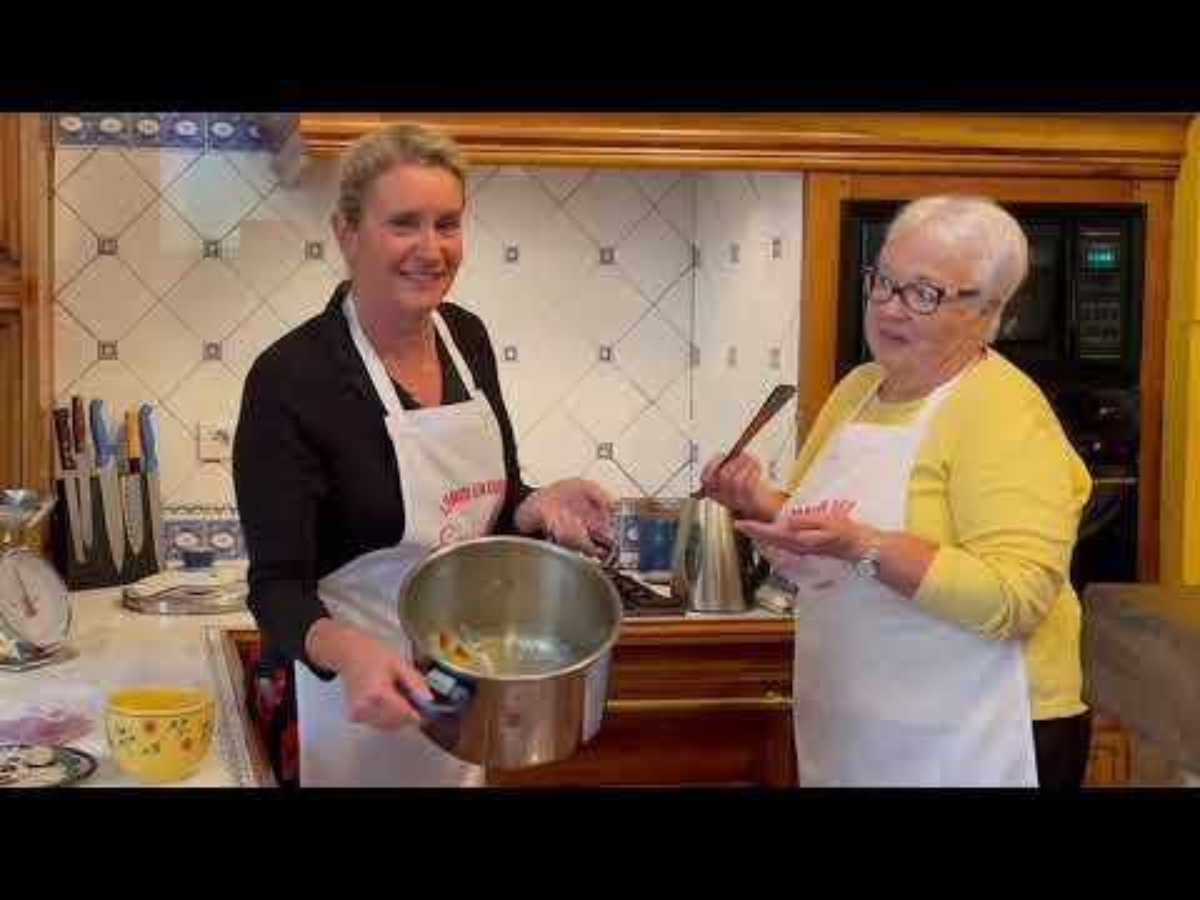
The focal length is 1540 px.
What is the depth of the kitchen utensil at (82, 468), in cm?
233.4
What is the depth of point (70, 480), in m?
2.32
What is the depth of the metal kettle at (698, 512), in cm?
222.3
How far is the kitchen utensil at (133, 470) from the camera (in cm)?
239.1
